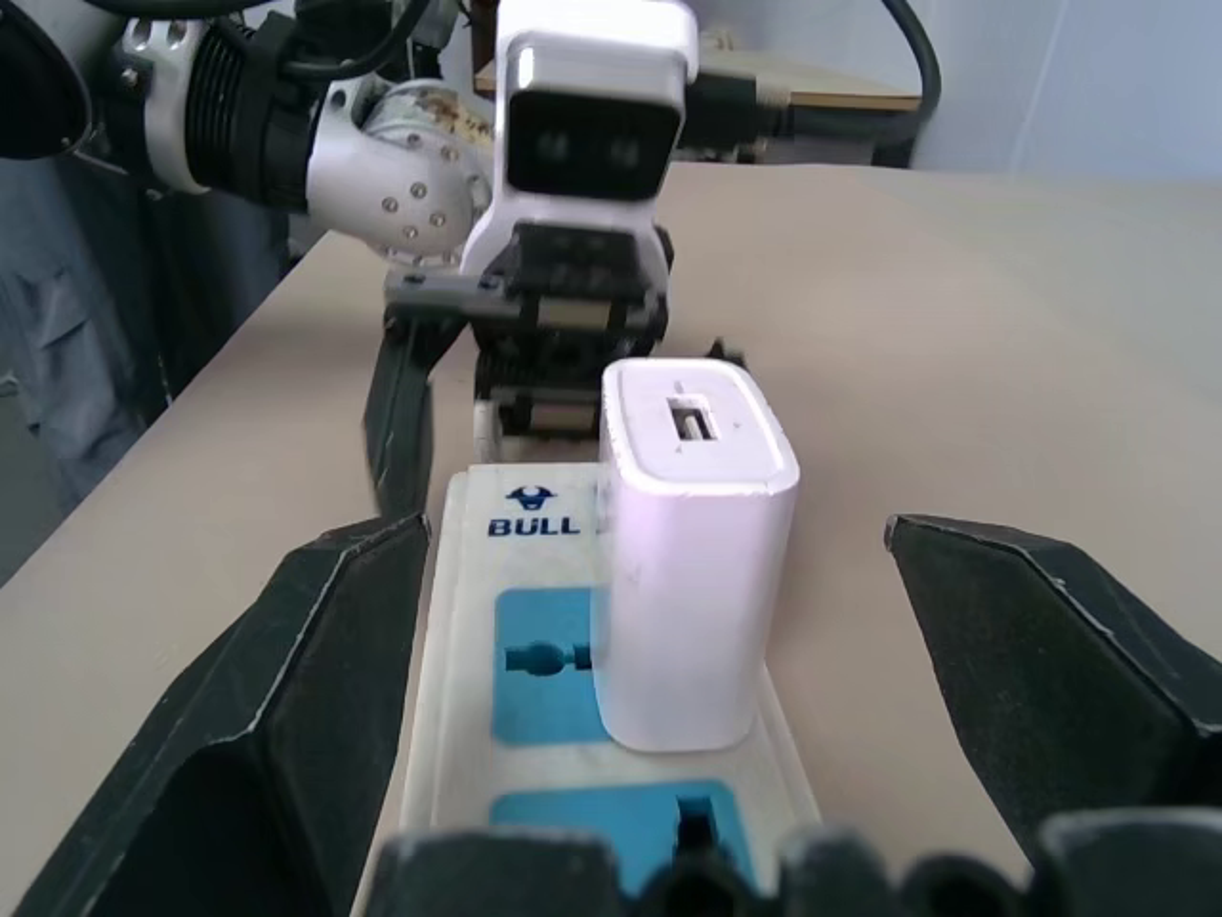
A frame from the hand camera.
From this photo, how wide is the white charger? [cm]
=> Around 2.8 centimeters
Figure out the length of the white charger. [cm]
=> Around 7.7 centimeters
